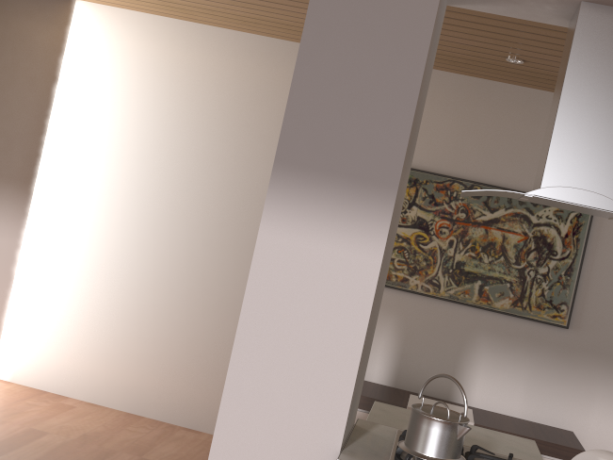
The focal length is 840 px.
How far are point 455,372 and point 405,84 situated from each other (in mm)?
3233

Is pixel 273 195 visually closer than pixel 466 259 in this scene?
Yes

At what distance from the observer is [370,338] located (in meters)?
2.82

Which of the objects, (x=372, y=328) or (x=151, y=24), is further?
(x=151, y=24)

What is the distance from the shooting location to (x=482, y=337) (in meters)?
5.39

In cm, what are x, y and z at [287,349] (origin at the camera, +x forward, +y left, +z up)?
(261, 6, -37)

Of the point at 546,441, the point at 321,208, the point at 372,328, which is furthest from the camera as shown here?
the point at 546,441

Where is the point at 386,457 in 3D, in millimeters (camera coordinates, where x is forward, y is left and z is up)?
(2633, -253, -716)

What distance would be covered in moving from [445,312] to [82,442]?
2373 mm

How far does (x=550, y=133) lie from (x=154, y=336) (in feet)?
12.4

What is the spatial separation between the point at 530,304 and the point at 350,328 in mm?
3041

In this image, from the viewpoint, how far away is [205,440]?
18.1ft

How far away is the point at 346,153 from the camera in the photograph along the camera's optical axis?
2.59 meters

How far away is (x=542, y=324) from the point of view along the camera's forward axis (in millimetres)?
5323

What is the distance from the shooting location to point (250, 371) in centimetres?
263

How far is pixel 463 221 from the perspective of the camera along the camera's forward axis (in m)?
5.40

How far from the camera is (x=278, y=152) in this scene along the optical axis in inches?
103

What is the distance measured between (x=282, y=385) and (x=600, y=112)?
1296mm

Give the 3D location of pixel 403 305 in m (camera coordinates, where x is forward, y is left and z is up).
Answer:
(5.48, -0.64, -0.50)

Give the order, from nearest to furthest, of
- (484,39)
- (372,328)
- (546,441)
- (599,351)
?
(372,328)
(484,39)
(546,441)
(599,351)

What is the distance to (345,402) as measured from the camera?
8.47 ft

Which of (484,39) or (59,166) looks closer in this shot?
(484,39)

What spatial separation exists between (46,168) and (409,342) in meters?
2.78
